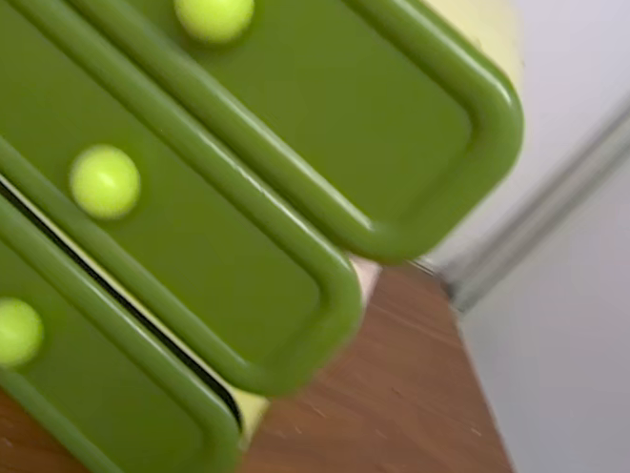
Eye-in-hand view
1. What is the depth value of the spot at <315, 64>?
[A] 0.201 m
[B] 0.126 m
A
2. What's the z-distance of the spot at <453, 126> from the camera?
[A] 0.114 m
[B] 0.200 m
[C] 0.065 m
B
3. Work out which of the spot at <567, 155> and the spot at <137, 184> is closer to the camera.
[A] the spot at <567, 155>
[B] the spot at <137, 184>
B
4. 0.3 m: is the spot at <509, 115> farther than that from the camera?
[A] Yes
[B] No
B
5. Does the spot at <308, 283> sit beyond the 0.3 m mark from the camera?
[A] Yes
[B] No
B
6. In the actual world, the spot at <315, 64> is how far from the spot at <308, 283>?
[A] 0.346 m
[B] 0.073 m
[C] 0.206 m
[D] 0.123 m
B
